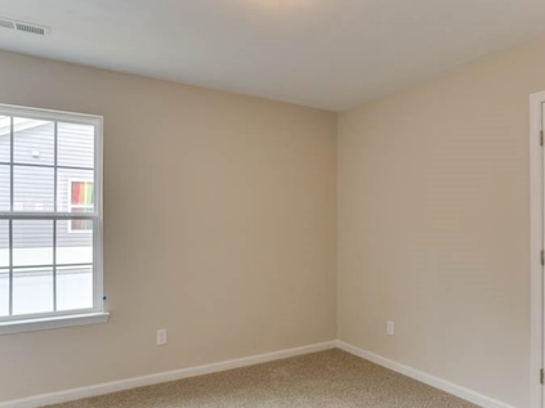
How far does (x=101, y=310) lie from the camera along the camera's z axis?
3194 mm

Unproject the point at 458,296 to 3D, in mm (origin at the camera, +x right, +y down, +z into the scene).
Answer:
(1408, 704, 3059)

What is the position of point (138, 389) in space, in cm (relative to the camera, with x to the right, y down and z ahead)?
(-104, 145, 323)

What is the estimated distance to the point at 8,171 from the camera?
296 cm

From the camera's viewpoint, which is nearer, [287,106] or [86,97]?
[86,97]

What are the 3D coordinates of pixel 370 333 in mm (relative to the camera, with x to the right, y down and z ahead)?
(937, 1242, 3868)

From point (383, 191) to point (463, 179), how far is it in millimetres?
835

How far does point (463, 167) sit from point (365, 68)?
3.42 ft

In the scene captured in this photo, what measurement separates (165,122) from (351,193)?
1.89 metres

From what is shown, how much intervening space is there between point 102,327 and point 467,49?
329 centimetres

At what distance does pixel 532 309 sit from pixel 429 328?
888 mm

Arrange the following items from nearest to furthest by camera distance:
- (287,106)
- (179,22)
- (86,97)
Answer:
(179,22)
(86,97)
(287,106)

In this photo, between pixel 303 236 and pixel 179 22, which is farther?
pixel 303 236

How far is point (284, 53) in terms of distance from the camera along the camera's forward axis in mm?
2912

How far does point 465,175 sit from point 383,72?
1.00m

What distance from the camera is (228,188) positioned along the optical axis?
375 centimetres

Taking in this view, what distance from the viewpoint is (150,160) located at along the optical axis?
3420 mm

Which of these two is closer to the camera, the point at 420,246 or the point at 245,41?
the point at 245,41

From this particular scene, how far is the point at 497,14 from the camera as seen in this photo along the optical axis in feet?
7.68

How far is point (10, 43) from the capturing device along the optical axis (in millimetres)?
2842

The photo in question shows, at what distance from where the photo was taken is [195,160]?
11.9ft

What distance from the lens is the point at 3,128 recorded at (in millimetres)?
2968

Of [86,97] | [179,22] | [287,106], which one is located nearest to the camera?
[179,22]
